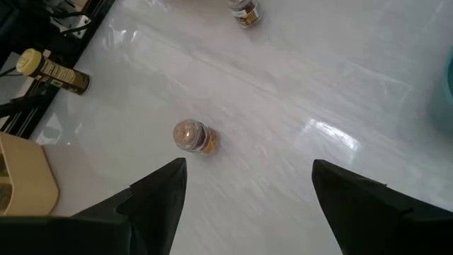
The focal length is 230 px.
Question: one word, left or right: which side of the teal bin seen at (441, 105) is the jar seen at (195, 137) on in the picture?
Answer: left

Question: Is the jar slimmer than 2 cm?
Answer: No.

